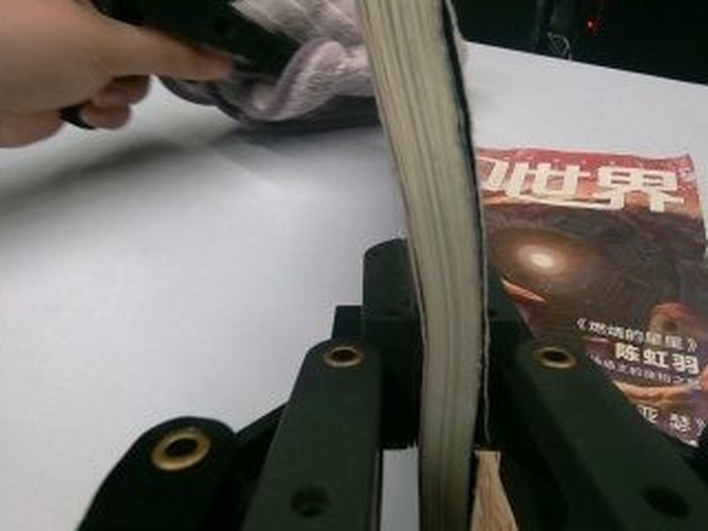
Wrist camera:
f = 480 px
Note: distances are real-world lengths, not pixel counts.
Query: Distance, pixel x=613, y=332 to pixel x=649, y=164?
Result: 13.4 centimetres
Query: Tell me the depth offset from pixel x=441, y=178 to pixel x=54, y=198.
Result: 22.9 centimetres
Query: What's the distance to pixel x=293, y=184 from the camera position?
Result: 28.1 centimetres
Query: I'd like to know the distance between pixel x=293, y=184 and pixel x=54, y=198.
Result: 14.0 centimetres
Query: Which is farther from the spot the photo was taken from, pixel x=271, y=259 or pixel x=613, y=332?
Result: Pixel x=271, y=259
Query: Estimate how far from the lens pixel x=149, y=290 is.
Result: 21.9 centimetres
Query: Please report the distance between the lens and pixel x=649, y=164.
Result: 25.3 centimetres
